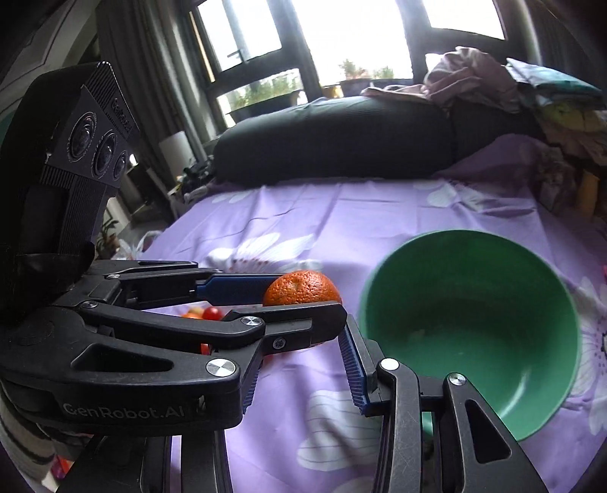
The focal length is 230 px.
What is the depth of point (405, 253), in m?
0.210
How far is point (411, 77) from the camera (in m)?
0.832
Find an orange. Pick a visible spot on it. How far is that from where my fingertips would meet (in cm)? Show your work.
Where the fingertips would meet: at (303, 324), depth ≈ 12.9 cm
Orange: at (303, 290), depth ≈ 10.6 cm
Forward = object depth - fingertip depth = 10.6 - 12.9 = -2.3 cm
Right of the fingertips ≈ 0.0 cm
Down from the fingertips ≈ -2.3 cm
Straight-line distance = √(forward² + right² + down²) = √((-2.3)² + 0.0² + (-2.3)²) = 3.3 cm
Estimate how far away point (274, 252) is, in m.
0.346
